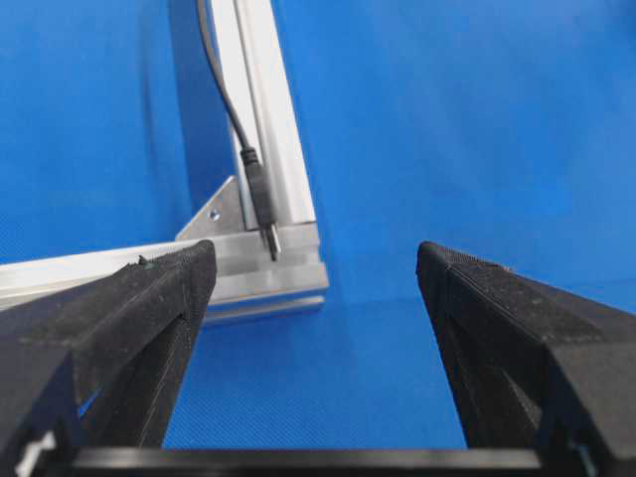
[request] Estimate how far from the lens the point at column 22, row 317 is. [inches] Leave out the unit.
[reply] 3.6
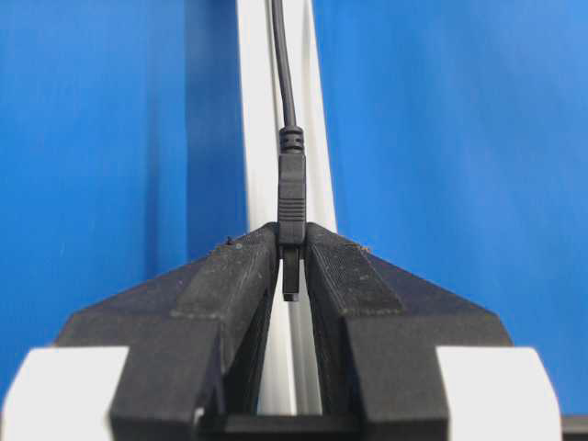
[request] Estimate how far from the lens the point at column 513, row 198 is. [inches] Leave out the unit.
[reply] 8.8
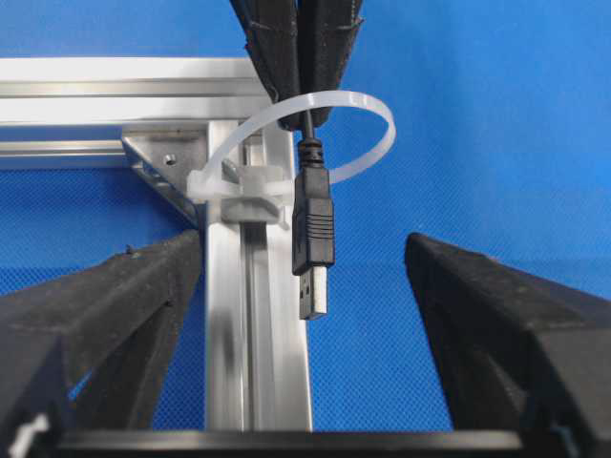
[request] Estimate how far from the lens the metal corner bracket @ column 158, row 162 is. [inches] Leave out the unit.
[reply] 8.1
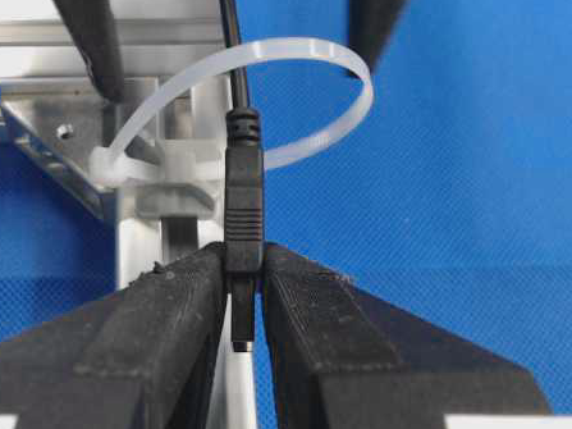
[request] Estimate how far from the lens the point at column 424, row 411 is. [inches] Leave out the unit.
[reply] 2.8
